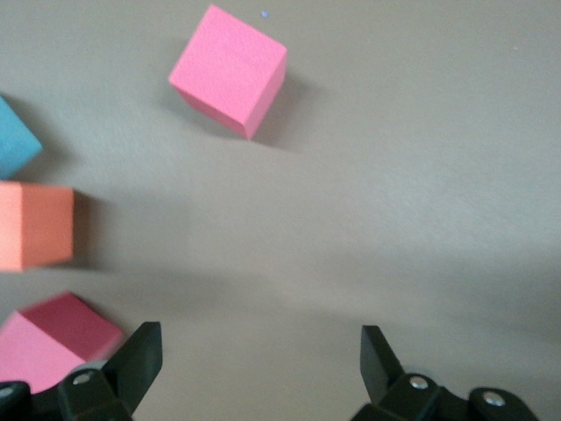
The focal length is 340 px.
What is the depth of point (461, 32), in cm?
29.1
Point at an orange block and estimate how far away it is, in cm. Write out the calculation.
Pixel: (35, 225)
Opposite edges: (37, 184), (37, 266)
Span in pixels = 266 - 184 = 82 px
True span ~ 6.0 cm
Distance from the camera = focal length * true span / span in pixels = 340 * 6.0 / 82 = 24.9 cm
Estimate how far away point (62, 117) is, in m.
0.285
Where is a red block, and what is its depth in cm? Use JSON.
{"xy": [53, 346], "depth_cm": 23.4}
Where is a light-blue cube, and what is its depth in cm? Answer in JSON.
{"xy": [13, 140], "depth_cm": 25.4}
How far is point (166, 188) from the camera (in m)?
0.290
